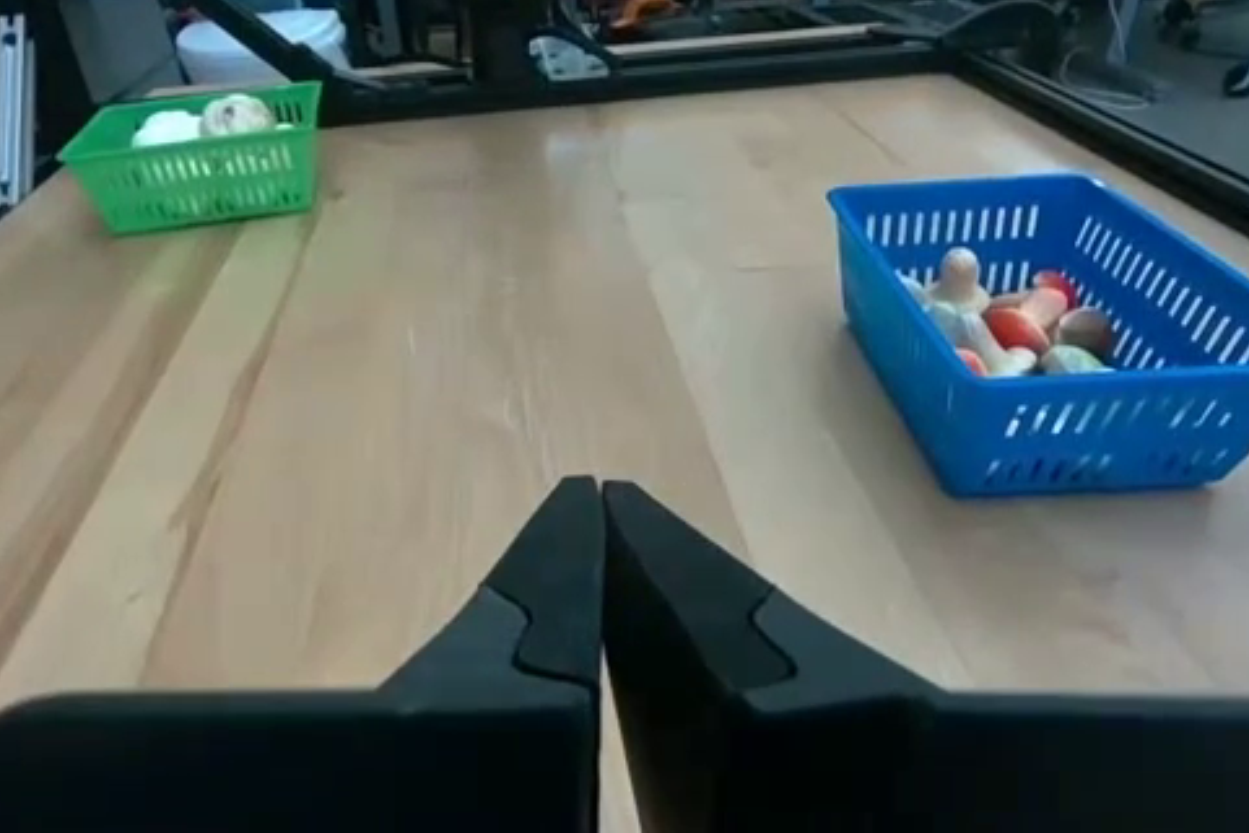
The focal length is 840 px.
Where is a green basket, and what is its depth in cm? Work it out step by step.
Pixel: (193, 182)
Edge pixels: (76, 174), (315, 144)
Apparent size = sqrt((315 - 76)^2 + (174 - 144)^2) = 241 px
Actual size: about 14.3 cm
Depth = focal length * actual size / apparent size = 840 * 14.3 / 241 = 49.8 cm
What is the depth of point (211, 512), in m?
0.306
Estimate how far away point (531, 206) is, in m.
0.523
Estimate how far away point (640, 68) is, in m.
0.692
